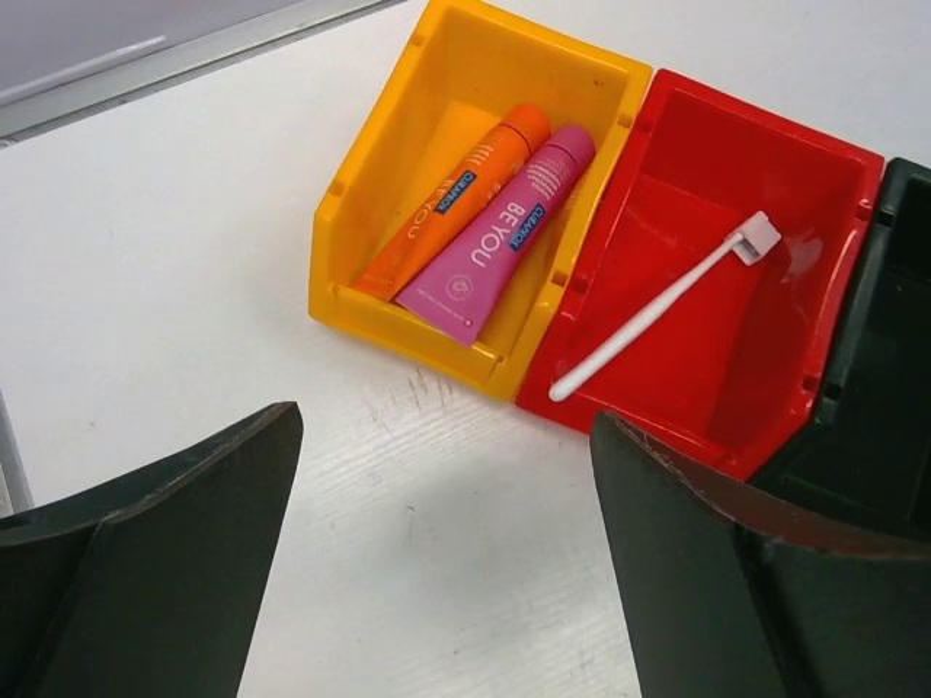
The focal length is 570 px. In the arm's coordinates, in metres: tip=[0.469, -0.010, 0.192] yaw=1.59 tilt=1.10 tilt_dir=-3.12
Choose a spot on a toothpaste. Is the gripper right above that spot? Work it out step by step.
Toothpaste: pixel (496, 247)
Going straight down, the gripper lands at: (457, 453)
Offset right in the picture ≈ 0.020 m
Offset up in the picture ≈ 0.105 m
Picture right, in the arm's axes = (cos(yaw), sin(yaw)) = (cos(1.59), sin(1.59)) = (-0.019, 1.000)
Picture up, in the arm's axes = (-sin(yaw), cos(yaw)) = (-1.000, -0.019)
Move = offset right × picture right + offset up × picture up = 0.020 × (-0.019, 1.000) + 0.105 × (-1.000, -0.019) = (-0.105, 0.018) m
Goal = tip + move = (0.469, -0.010) + (-0.105, 0.018) = (0.364, 0.008) m
Length of the move = √((-0.105)² + 0.018²) = 0.107 m
Lined up (within 0.02 m)? 0.107 ≥ 0.02, so no
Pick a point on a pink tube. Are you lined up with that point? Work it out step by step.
Pink tube: pixel (524, 197)
Going straight down, the gripper lands at: (457, 453)
Offset right in the picture ≈ 0.035 m
Offset up in the picture ≈ 0.136 m
Picture right, in the arm's axes = (cos(yaw), sin(yaw)) = (cos(1.59), sin(1.59)) = (-0.019, 1.000)
Picture up, in the arm's axes = (-sin(yaw), cos(yaw)) = (-1.000, -0.019)
Move = offset right × picture right + offset up × picture up = 0.035 × (-0.019, 1.000) + 0.136 × (-1.000, -0.019) = (-0.137, 0.032) m
Goal = tip + move = (0.469, -0.010) + (-0.137, 0.032) = (0.332, 0.022) m
Length of the move = √((-0.137)² + 0.032²) = 0.141 m
Lined up (within 0.02 m)? 0.141 ≥ 0.02, so no
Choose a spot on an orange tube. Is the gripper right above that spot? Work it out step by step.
Orange tube: pixel (444, 211)
Going straight down, the gripper lands at: (457, 453)
Offset right in the picture ≈ -0.009 m
Offset up in the picture ≈ 0.127 m
Picture right, in the arm's axes = (cos(yaw), sin(yaw)) = (cos(1.59), sin(1.59)) = (-0.019, 1.000)
Picture up, in the arm's axes = (-sin(yaw), cos(yaw)) = (-1.000, -0.019)
Move = offset right × picture right + offset up × picture up = -0.009 × (-0.019, 1.000) + 0.127 × (-1.000, -0.019) = (-0.127, -0.011) m
Goal = tip + move = (0.469, -0.010) + (-0.127, -0.011) = (0.342, -0.021) m
Length of the move = √((-0.127)² + (-0.011)²) = 0.127 m
Lined up (within 0.02 m)? 0.127 ≥ 0.02, so no
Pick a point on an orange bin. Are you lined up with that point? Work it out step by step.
Orange bin: pixel (364, 247)
Going straight down, the gripper lands at: (457, 453)
Offset right in the picture ≈ -0.054 m
Offset up in the picture ≈ 0.111 m
Picture right, in the arm's axes = (cos(yaw), sin(yaw)) = (cos(1.59), sin(1.59)) = (-0.019, 1.000)
Picture up, in the arm's axes = (-sin(yaw), cos(yaw)) = (-1.000, -0.019)
Move = offset right × picture right + offset up × picture up = -0.054 × (-0.019, 1.000) + 0.111 × (-1.000, -0.019) = (-0.110, -0.056) m
Goal = tip + move = (0.469, -0.010) + (-0.110, -0.056) = (0.359, -0.066) m
Length of the move = √((-0.110)² + (-0.056)²) = 0.123 m
Lined up (within 0.02 m)? 0.123 ≥ 0.02, so no
